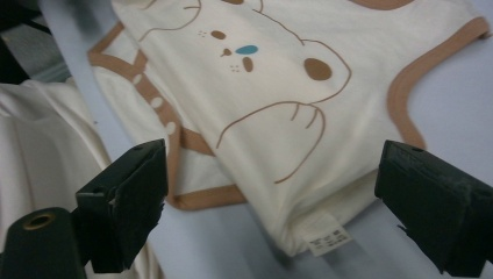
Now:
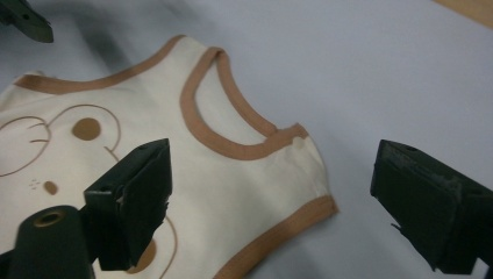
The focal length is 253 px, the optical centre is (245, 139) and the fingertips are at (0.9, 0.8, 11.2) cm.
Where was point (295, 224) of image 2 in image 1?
[454, 44]
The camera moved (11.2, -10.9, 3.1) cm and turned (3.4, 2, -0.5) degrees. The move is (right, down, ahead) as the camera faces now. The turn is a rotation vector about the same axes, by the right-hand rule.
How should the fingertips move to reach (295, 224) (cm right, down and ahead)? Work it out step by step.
Same point in image 1: (454, 44)
Lens distortion: small
Without the rotation = (454, 44) rotated by (-3.4, -2, 0.5) degrees = (436, 65)
Parallax in y = 65 - 224 = -159 px
Pixels from centre = 65 - 139 = -74 px
Depth = (focal length * move down - pixels from centre * move ahead) / parallax = (253 * (-10.9) - (-74) * 3.1) / (-159) = (-2757.7 - (-229.4)) / (-159) = -2528.3 / (-159) = 15.9 cm
Right of the camera = (x - centre x) * depth / focal length = (295 - 245) * 15.9 / 253 = 3.1 cm
Down from the camera = (y - centre y) * depth / focal length = (224 - 139) * 15.9 / 253 = 5.3 cm
From the fingertips = (right, down, depth) - fingertips = (3.1, 5.3, 15.9) - (0.9, 0.8, 11.2) = (2.2, 4.5, 4.7) cm
Between the fingers? no
